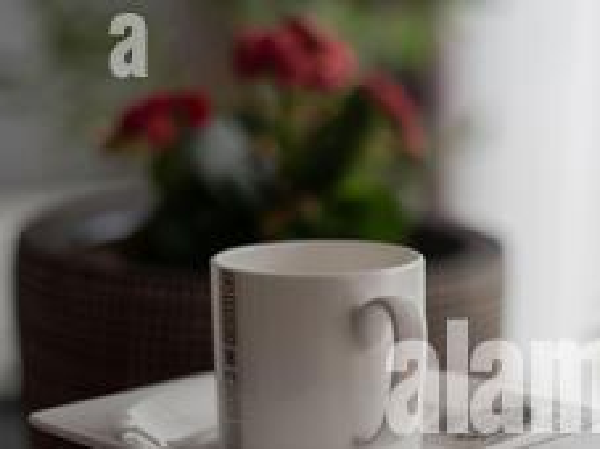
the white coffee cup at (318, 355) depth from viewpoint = 63.3 cm
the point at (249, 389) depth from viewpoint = 64.0 cm
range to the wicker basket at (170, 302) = 81.3 cm
